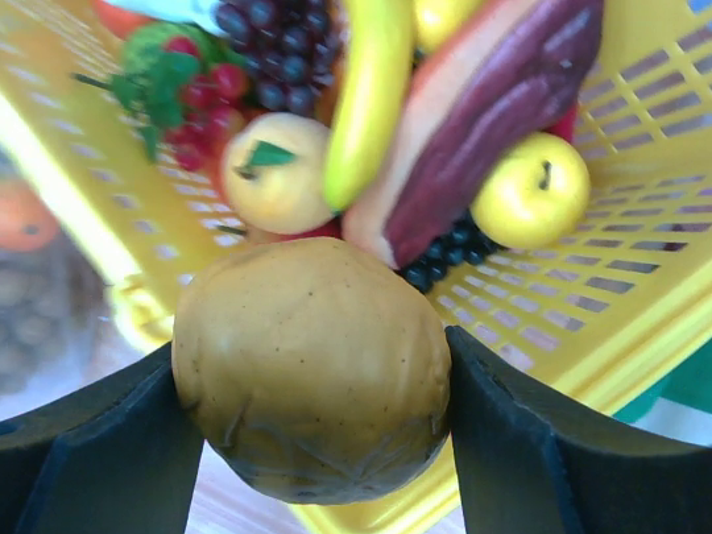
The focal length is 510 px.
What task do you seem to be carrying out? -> Moving a round fruit- or vegetable-like item into or out of a basket of produce.
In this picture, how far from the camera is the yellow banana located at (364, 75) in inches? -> 11.2 in
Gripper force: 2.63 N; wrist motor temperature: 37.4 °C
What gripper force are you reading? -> 2.63 N
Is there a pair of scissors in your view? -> No, there isn't.
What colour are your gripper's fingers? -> Dark grey or black.
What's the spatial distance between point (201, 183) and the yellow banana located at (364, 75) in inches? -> 6.1 in
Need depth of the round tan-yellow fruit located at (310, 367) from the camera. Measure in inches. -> 3.9 in
